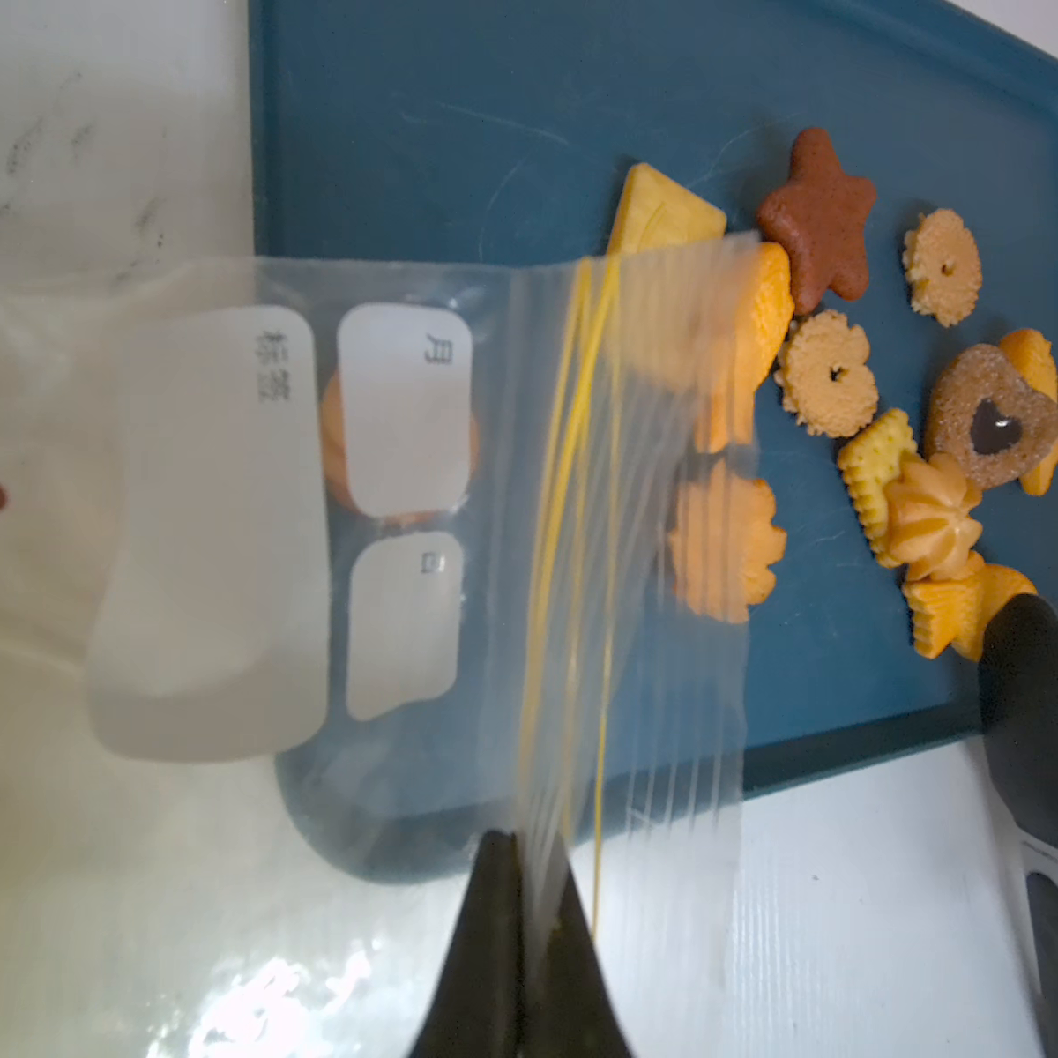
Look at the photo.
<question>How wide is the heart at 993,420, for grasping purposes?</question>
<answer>approx. 1.9 inches</answer>
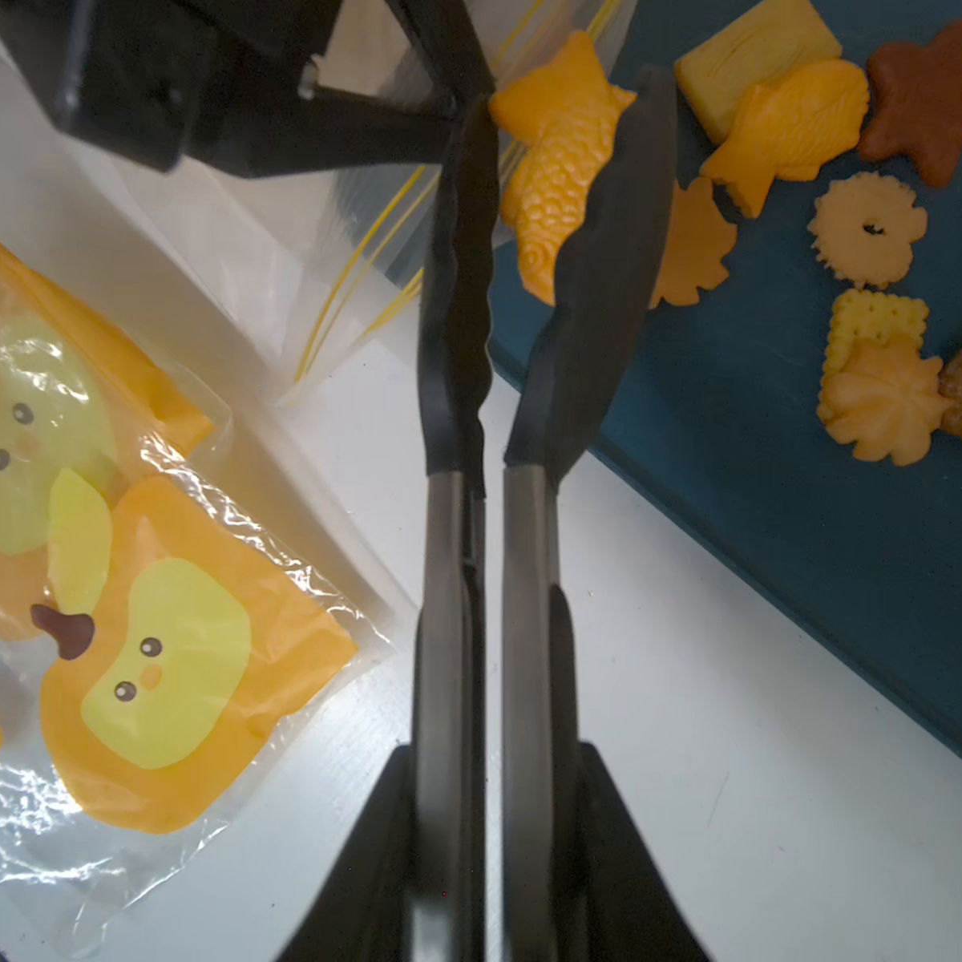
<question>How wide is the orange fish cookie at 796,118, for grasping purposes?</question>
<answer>approx. 1.5 inches</answer>
